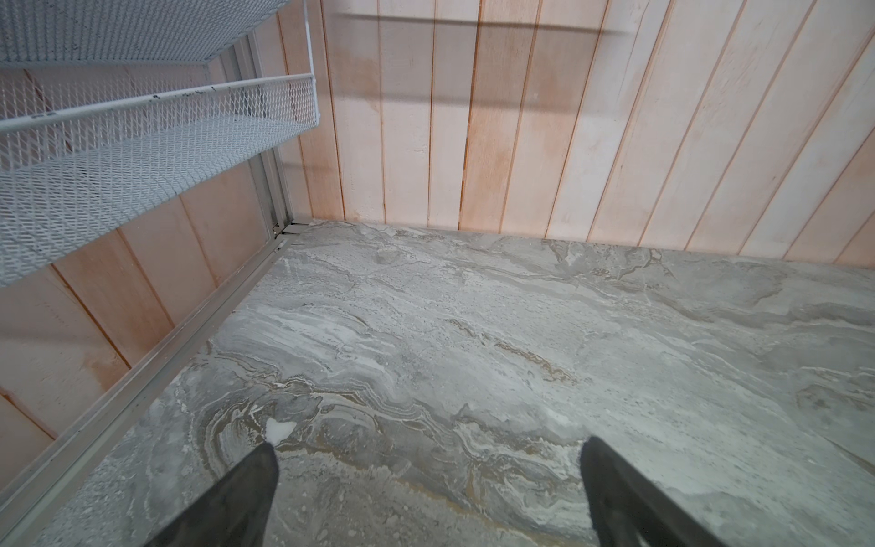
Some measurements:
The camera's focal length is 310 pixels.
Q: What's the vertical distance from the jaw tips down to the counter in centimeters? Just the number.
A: 11.2
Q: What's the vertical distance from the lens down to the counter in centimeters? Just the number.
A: 20.9
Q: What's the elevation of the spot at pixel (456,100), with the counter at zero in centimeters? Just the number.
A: 15.0
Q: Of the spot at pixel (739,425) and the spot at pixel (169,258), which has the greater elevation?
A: spot at pixel (169,258)
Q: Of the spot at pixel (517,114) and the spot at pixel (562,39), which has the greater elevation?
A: spot at pixel (562,39)
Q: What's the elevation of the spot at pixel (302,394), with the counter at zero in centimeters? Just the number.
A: 0.0
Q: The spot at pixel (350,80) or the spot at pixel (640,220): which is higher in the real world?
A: spot at pixel (350,80)
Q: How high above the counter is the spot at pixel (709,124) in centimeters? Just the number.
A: 14.0
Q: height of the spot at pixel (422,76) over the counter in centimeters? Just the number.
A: 17.3
